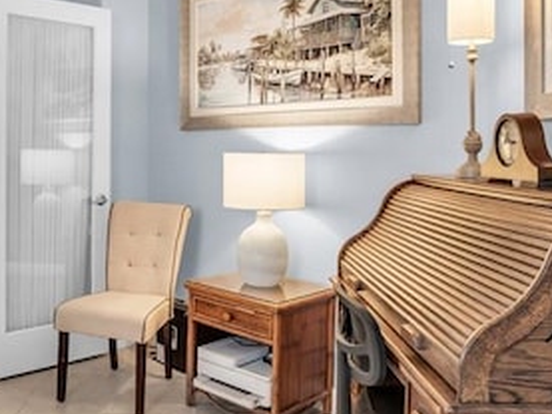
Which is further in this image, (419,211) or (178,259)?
(178,259)

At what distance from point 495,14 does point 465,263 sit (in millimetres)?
1018

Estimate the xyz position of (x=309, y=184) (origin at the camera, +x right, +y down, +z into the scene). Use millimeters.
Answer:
(151, -123, 3038)

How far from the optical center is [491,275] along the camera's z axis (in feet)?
4.85

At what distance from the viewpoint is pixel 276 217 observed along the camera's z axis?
319cm

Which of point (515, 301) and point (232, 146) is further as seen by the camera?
point (232, 146)

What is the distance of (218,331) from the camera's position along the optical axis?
3.17m

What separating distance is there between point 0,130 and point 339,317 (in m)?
2.06

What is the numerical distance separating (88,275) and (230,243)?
0.90 m

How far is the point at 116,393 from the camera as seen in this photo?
3.08 metres

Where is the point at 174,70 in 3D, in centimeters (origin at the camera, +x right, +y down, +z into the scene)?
(-64, -86, 361)

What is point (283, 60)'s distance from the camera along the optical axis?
121 inches

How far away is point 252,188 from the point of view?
2759 millimetres

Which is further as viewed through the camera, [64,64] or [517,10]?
[64,64]

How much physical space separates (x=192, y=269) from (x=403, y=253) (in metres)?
1.88

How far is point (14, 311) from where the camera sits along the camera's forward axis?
3187 mm

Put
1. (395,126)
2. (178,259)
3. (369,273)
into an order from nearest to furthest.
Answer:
(369,273), (395,126), (178,259)

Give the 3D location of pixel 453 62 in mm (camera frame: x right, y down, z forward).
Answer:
(696, -592, 2511)

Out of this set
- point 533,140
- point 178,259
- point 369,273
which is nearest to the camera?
point 533,140

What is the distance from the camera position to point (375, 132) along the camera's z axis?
2791 mm

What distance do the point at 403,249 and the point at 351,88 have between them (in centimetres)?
111

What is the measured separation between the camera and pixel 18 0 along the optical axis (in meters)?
2.99

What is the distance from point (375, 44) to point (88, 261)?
2.06 m
